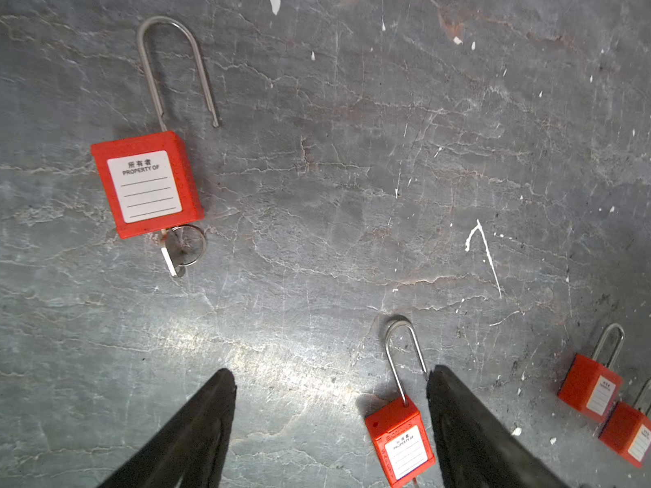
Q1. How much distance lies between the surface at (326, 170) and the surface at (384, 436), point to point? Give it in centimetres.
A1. 18.0 cm

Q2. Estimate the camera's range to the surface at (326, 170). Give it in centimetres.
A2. 18.2 cm

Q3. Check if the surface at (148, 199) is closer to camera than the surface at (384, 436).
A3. yes

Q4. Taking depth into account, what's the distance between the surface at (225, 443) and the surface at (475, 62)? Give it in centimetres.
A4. 25.9 cm

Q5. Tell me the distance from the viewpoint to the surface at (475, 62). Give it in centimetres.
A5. 19.7 cm

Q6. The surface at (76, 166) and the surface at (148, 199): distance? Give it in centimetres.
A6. 4.8 cm

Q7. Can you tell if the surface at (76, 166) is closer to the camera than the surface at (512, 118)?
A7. yes

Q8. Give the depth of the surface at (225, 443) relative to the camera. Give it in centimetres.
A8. 9.0 cm

